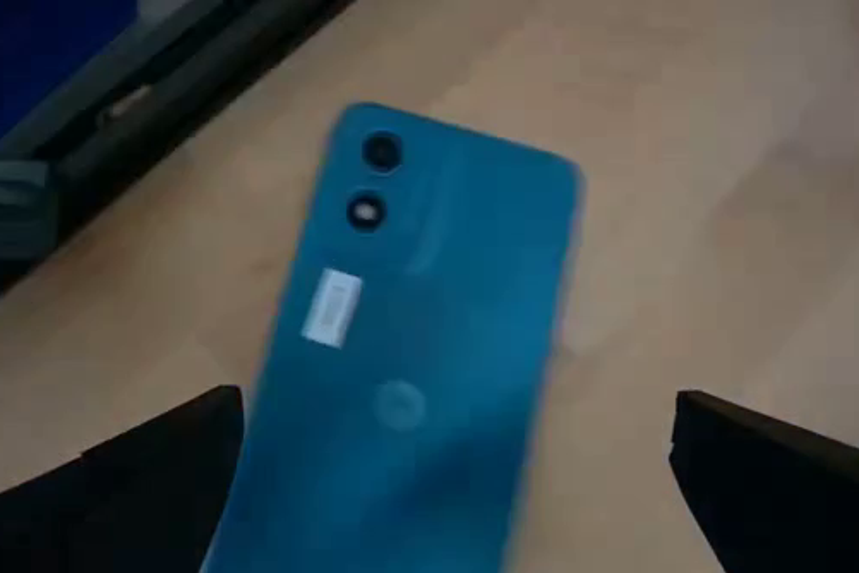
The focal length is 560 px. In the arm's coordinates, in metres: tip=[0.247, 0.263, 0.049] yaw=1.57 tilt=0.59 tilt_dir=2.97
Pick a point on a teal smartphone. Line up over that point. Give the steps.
Teal smartphone: at (414, 359)
Spot straight below the gripper: (414, 420)
Gap right in the image ~ 0.000 m
Gap up in the image ~ 0.016 m
Image right, in the arm's axes = (cos(yaw), sin(yaw)) = (cos(1.57), sin(1.57)) = (0.001, 1.000)
Image up, in the arm's axes = (-sin(yaw), cos(yaw)) = (-1.000, 0.001)
Move = gap right * image right + gap up * image up = 0.000 * (0.001, 1.000) + 0.016 * (-1.000, 0.001) = (-0.016, 0.000) m
Goal = tip + move = (0.247, 0.263) + (-0.016, 0.000) = (0.231, 0.263) m
Distance to move = sqrt((-0.016)**2 + 0.000**2) = 0.016 m
Lined up before moving (within 0.02 m)? 0.016 < 0.02, so yes
